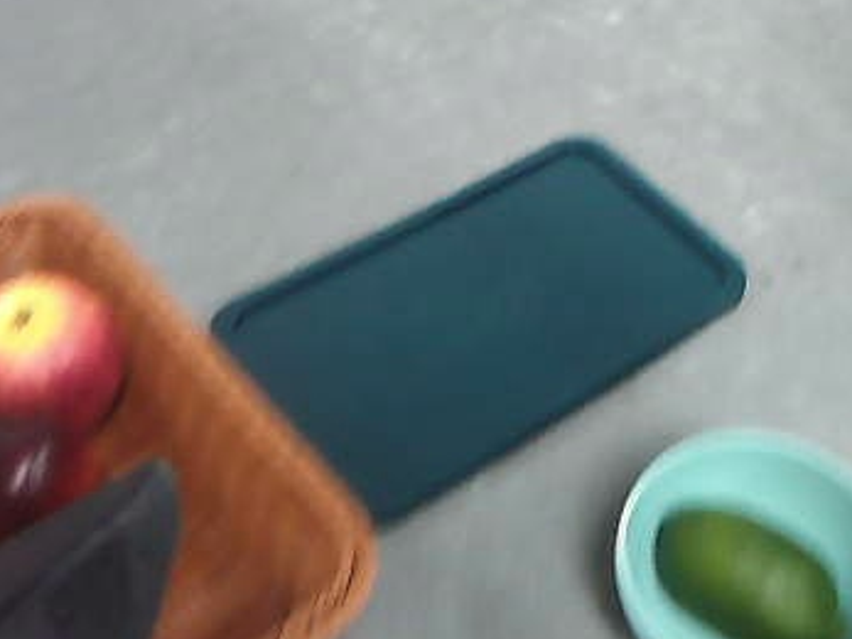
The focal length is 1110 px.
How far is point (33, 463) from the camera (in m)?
0.460
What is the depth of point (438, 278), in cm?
62.1
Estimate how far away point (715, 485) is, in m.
0.505
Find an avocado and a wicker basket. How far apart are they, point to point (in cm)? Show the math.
Avocado: at (745, 578), depth ≈ 46.4 cm
Wicker basket: at (276, 566), depth ≈ 48.5 cm
Gap in the image plane ≈ 20.0 cm
Depth gap = 48.5 − 46.4 = 2.1 cm
Straight-line distance = √(gap in the image plane² + depth gap²) = √(20.0² + 2.1²) = 20.1 cm
